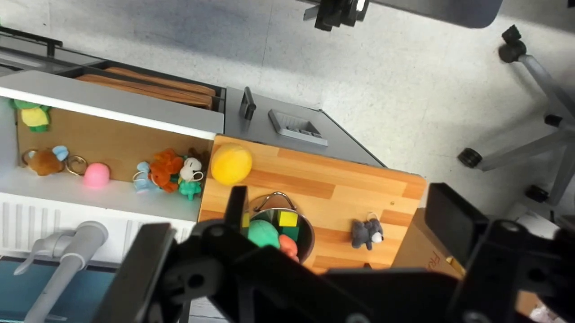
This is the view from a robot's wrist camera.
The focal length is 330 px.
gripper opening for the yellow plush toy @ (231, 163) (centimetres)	6
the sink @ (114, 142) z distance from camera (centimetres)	59
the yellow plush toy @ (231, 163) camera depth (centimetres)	51
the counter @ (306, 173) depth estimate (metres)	0.56
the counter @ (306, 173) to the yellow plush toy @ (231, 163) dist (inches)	5
